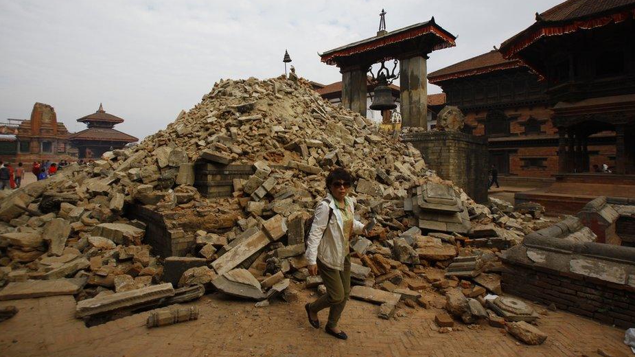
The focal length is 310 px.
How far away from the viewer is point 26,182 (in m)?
19.3

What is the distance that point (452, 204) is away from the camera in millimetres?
7100

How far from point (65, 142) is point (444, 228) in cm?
5031

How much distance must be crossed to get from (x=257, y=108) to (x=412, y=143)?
6.83m

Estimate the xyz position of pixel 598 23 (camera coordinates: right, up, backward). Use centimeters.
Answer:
(947, 522, -1039)

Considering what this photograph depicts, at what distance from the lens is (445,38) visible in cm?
1474

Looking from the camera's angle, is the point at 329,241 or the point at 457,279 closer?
the point at 329,241

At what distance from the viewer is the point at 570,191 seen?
38.0 ft

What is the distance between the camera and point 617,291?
3.74m

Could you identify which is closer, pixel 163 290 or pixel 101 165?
pixel 163 290

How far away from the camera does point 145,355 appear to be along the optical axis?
3.17 meters

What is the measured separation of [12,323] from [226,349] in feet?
9.21

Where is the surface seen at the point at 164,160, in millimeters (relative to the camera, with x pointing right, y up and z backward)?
(-3767, 450, -7757)

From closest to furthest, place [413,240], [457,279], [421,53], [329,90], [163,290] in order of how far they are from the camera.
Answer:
[163,290]
[457,279]
[413,240]
[421,53]
[329,90]

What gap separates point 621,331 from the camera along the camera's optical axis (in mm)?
3626

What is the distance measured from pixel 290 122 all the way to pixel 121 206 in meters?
5.40

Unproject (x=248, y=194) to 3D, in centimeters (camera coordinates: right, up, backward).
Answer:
(-156, -36, -706)

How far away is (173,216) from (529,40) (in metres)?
14.0

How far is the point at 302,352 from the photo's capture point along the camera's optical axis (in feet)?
10.7

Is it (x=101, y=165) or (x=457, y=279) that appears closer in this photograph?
(x=457, y=279)

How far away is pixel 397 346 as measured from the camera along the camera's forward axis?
337cm

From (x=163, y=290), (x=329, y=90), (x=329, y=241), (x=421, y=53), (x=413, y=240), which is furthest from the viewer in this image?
(x=329, y=90)

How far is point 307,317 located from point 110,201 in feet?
19.0
